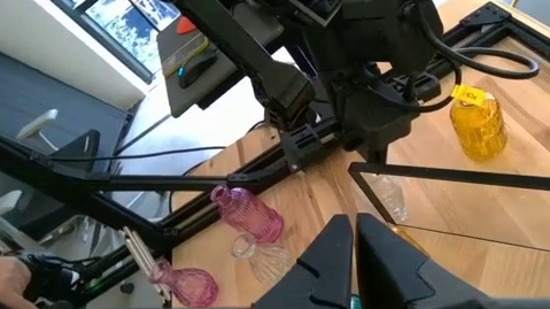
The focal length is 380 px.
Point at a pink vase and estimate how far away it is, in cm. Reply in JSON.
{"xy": [246, 213], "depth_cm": 56.9}
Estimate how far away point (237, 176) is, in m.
0.684
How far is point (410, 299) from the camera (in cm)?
6.1
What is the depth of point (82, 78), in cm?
316.8
